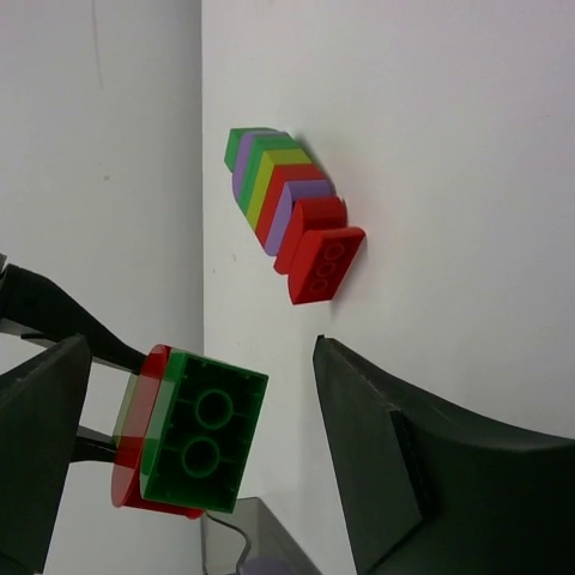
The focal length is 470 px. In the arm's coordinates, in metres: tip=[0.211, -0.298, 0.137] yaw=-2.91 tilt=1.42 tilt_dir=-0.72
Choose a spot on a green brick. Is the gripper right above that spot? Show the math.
Green brick: pixel (199, 436)
Spot straight below the gripper: (531, 337)
Gap right in the picture ~ 0.001 m
Gap up in the picture ~ -0.028 m
Picture right, in the arm's axes = (cos(yaw), sin(yaw)) = (cos(-2.91), sin(-2.91)) = (-0.973, -0.230)
Picture up, in the arm's axes = (-sin(yaw), cos(yaw)) = (0.230, -0.973)
Move = gap right * picture right + gap up * picture up = 0.001 * (-0.973, -0.230) + (-0.028) * (0.230, -0.973) = (-0.007, 0.027) m
New position = tip + move = (0.211, -0.298) + (-0.007, 0.027) = (0.204, -0.271) m
Length of the move = sqrt((-0.007)**2 + 0.027**2) = 0.028 m
Lined up (within 0.02 m)? 0.028 >= 0.02, so no
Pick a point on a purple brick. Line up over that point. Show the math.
Purple brick: pixel (310, 188)
Spot straight below the gripper: (531, 337)
Gap right in the picture ~ -0.137 m
Gap up in the picture ~ 0.095 m
Picture right, in the arm's axes = (cos(yaw), sin(yaw)) = (cos(-2.91), sin(-2.91)) = (-0.973, -0.230)
Picture up, in the arm's axes = (-sin(yaw), cos(yaw)) = (0.230, -0.973)
Move = gap right * picture right + gap up * picture up = -0.137 * (-0.973, -0.230) + 0.095 * (0.230, -0.973) = (0.155, -0.061) m
New position = tip + move = (0.211, -0.298) + (0.155, -0.061) = (0.366, -0.359) m
Length of the move = sqrt(0.155**2 + (-0.061)**2) = 0.167 m
Lined up already (within 0.02 m)? 0.167 >= 0.02, so no
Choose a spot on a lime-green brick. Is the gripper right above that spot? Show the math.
Lime-green brick: pixel (234, 138)
Spot straight below the gripper: (531, 337)
Gap right in the picture ~ -0.208 m
Gap up in the picture ~ 0.154 m
Picture right, in the arm's axes = (cos(yaw), sin(yaw)) = (cos(-2.91), sin(-2.91)) = (-0.973, -0.230)
Picture up, in the arm's axes = (-sin(yaw), cos(yaw)) = (0.230, -0.973)
Move = gap right * picture right + gap up * picture up = -0.208 * (-0.973, -0.230) + 0.154 * (0.230, -0.973) = (0.238, -0.102) m
New position = tip + move = (0.211, -0.298) + (0.238, -0.102) = (0.449, -0.400) m
Length of the move = sqrt(0.238**2 + (-0.102)**2) = 0.259 m
Lined up (within 0.02 m)? 0.259 >= 0.02, so no
